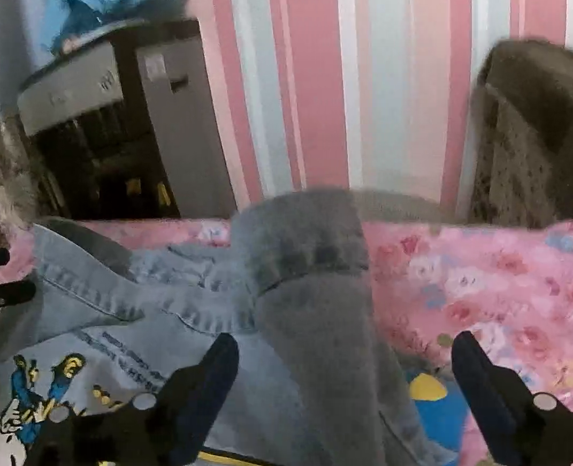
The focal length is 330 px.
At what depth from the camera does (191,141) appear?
705 mm

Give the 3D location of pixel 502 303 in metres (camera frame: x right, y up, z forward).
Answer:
(0.179, -0.059, 0.228)

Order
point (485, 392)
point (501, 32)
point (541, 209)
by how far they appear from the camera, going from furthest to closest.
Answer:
point (501, 32), point (541, 209), point (485, 392)

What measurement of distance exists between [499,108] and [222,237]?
23.26 inches

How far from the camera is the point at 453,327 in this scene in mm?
226

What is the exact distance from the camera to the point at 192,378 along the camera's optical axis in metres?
0.083

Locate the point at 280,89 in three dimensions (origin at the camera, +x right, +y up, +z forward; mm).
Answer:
(-25, 337, 730)

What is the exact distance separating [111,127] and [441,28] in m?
0.678

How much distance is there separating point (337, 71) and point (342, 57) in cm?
3.6

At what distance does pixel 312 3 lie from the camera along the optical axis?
58.7cm

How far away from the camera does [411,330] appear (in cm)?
23.7

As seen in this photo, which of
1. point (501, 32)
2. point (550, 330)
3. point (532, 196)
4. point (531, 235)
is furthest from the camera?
point (501, 32)

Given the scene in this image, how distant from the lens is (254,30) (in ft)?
2.146

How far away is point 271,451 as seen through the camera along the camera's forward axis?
140 mm

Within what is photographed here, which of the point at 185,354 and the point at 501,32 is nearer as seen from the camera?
the point at 185,354

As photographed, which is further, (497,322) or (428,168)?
(428,168)

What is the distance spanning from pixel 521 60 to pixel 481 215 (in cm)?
41.6

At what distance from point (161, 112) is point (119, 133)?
4.05 inches

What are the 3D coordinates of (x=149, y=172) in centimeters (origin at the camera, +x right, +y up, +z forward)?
(-26.6, 11.5, 58.9)

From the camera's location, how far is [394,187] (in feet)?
2.655

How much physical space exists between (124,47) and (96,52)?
0.169 ft

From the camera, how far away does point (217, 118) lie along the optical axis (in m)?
0.812

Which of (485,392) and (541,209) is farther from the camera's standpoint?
(541,209)
